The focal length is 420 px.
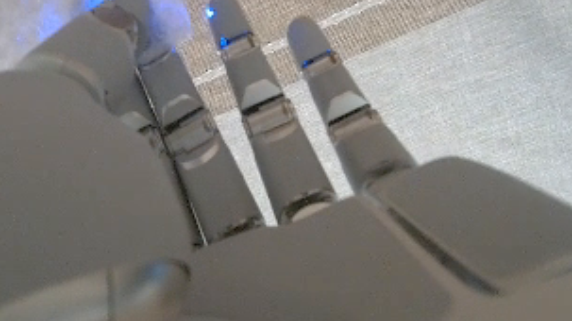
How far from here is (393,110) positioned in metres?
0.615

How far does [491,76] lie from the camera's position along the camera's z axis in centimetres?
62.1

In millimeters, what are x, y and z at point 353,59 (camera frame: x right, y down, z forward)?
(85, -127, 589)

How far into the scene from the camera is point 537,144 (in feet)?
2.148

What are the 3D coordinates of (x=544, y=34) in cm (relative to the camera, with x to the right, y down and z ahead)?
(32.4, -15.3, 61.6)

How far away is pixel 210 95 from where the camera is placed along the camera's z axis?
22.51 inches

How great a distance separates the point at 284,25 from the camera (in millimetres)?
566

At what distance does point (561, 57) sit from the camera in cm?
62.7

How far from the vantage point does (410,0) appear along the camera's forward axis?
57.9 centimetres

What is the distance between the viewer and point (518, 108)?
2.091 feet

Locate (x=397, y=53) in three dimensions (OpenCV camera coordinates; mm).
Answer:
(141, -133, 595)

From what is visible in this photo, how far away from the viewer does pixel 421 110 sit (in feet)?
2.035
